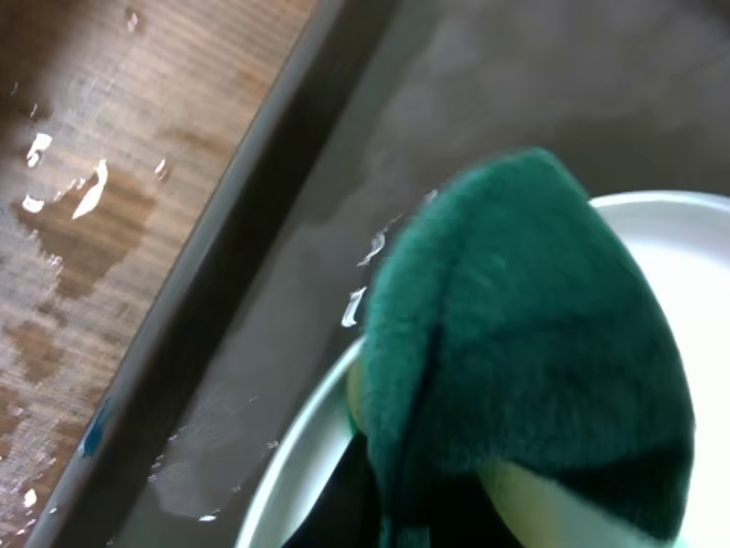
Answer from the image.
**Question:** How far is the point at (714,124) from where the picture was taken, in mm? Reply in plain English.
**Answer:** Roughly 129 mm.

**Question:** How far is the point at (712,125) from where the picture was taken, in mm? Reply in plain English.
**Answer:** Roughly 129 mm.

**Question:** How far is the point at (645,64) from where the picture was taken, in mm? Reply in plain English.
**Answer:** Roughly 124 mm.

**Question:** How far is the point at (718,393) from where the picture was taken, in mm? Reply in plain English.
**Answer:** Roughly 128 mm.

